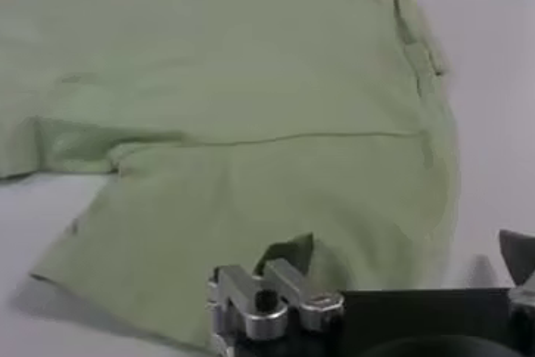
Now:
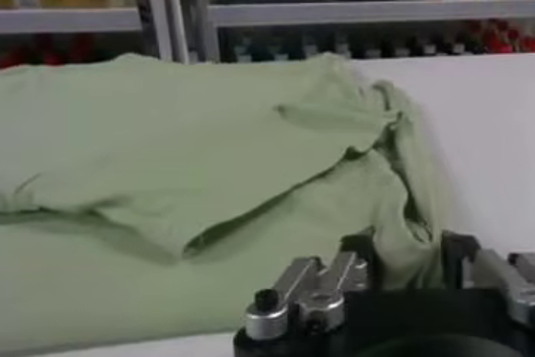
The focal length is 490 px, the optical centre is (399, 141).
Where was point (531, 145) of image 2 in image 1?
[493, 25]
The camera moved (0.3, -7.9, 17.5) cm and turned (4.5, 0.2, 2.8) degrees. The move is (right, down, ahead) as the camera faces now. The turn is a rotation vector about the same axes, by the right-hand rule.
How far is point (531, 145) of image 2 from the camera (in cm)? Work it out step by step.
Same point in image 1: (493, 25)
Lens distortion: small
With the camera's turn undone = (493, 25) rotated by (-4.5, -0.2, -2.8) degrees = (485, 61)
Parallax in y = 61 - 145 = -84 px
Pixels from centre = 61 - 141 = -80 px
Depth = (focal length * move down - pixels from centre * move ahead) / parallax = (490 * (-7.9) - (-80) * 17.5) / (-84) = (-3871 - (-1400)) / (-84) = -2471 / (-84) = 29.4 cm
